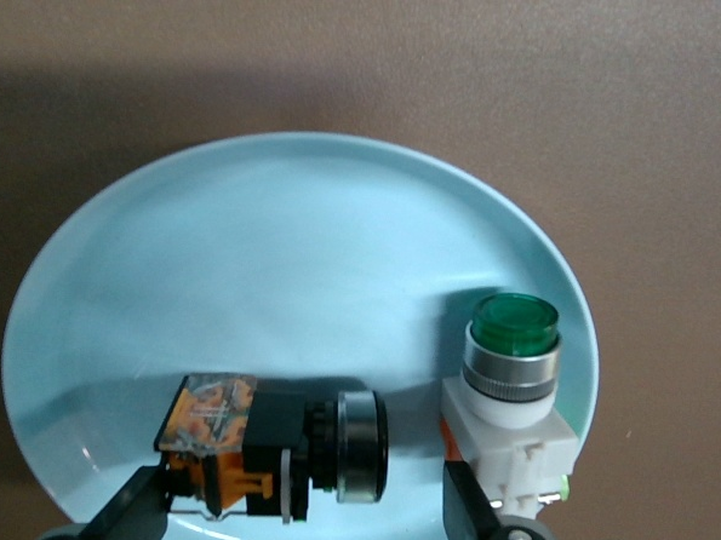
If the picture were rotated 90 degrees to the right, would the white-and-green component at <510, 385> sit above or below the orange switch at <270, 442>?
Answer: below
To slide the white-and-green component at <510, 385> toward the centre of the photo, which side of it should you push on, right or left?
Answer: right
